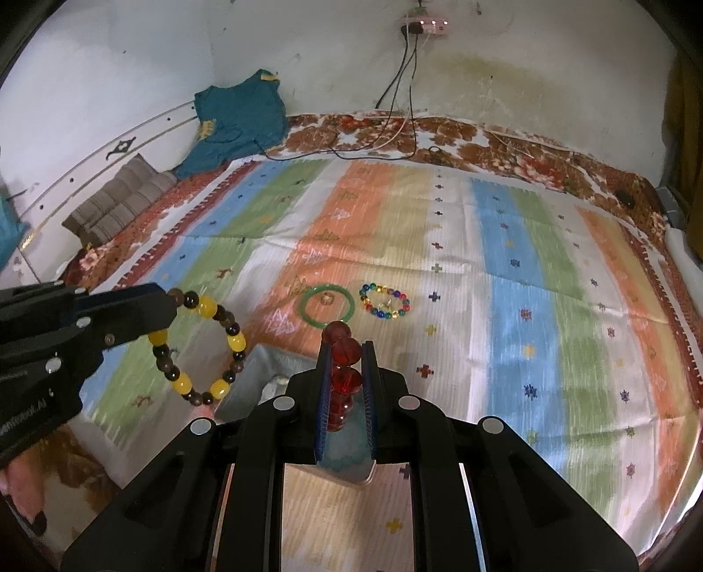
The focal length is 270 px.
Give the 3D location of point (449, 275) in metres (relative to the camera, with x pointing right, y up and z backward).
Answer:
(0.147, 0.018, -0.383)

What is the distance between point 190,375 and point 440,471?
0.325m

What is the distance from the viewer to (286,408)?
0.075m

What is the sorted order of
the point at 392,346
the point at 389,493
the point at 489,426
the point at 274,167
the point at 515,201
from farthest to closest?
the point at 274,167 > the point at 515,201 > the point at 392,346 > the point at 389,493 > the point at 489,426

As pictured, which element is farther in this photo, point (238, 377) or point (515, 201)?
point (515, 201)

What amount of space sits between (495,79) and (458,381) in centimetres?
100.9

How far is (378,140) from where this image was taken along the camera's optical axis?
2.587ft

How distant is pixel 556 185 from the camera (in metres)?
0.618

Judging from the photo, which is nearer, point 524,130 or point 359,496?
point 359,496

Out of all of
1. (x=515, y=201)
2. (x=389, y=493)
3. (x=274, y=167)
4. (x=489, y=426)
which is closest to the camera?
(x=489, y=426)

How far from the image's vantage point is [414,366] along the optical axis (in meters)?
0.293

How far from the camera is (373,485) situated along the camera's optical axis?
7.91 inches

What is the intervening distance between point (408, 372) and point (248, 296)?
0.244 metres

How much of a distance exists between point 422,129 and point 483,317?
30.42 inches

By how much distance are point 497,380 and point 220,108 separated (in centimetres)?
126.3

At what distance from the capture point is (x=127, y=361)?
0.289 metres

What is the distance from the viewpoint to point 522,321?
12.60 inches

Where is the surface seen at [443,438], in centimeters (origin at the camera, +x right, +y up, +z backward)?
(2.5, -4.1, -6.3)

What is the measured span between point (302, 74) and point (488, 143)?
2.582 ft

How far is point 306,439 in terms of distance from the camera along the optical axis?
0.219ft

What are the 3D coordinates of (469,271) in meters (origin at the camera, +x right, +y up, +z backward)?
(0.180, 0.024, -0.383)

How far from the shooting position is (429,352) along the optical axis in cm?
30.5

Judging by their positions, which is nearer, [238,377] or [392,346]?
[238,377]
